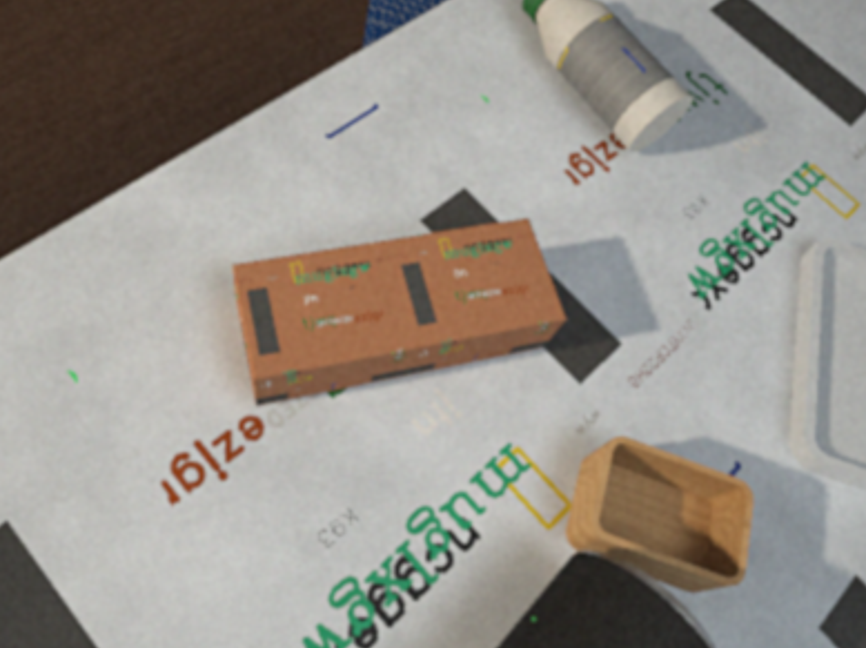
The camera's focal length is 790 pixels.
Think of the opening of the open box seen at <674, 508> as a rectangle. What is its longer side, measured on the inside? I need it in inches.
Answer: 3
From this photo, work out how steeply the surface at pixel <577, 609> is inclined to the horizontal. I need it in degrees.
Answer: 48
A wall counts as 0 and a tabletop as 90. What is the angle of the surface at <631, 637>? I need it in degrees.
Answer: 77
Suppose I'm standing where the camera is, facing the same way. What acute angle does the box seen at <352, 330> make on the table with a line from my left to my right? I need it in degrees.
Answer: 16
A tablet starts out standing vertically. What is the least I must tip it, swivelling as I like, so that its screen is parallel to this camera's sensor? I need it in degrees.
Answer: 65
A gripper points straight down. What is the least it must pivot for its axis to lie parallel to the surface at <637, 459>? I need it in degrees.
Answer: 2
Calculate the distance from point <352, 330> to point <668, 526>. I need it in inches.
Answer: 7
